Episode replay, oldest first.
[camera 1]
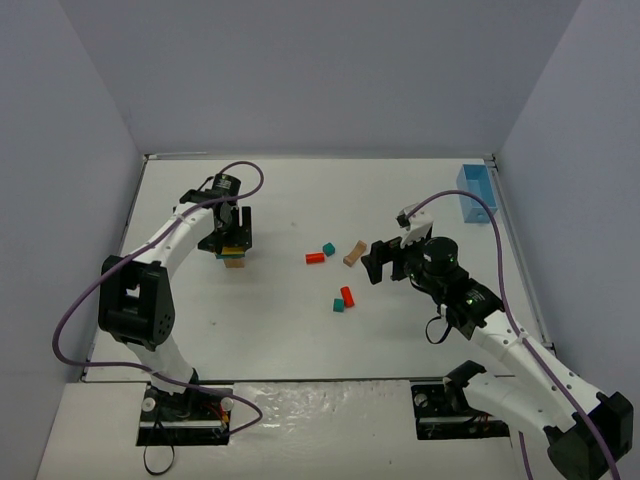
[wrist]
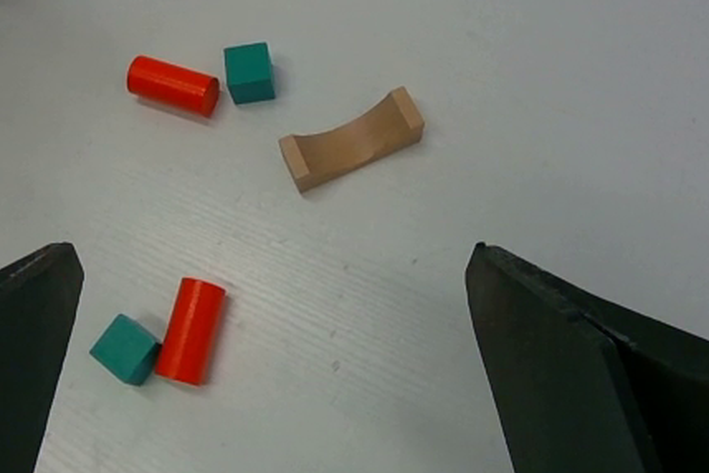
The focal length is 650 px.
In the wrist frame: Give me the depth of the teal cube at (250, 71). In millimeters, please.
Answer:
365 millimetres
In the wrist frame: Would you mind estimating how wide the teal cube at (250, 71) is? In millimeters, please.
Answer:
27 millimetres
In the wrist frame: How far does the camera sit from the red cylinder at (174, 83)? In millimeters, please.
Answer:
368 millimetres
